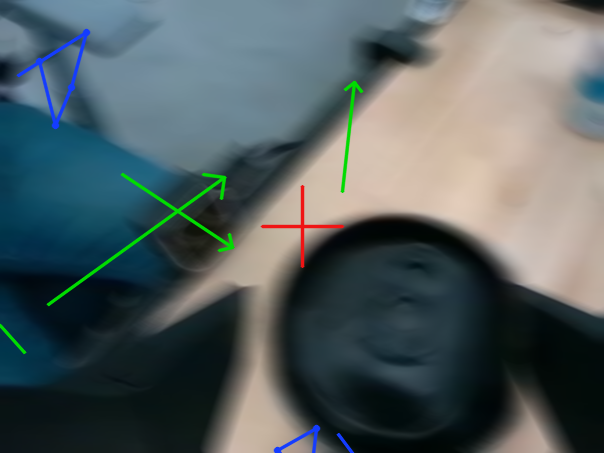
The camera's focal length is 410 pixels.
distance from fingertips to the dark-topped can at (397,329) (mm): 13
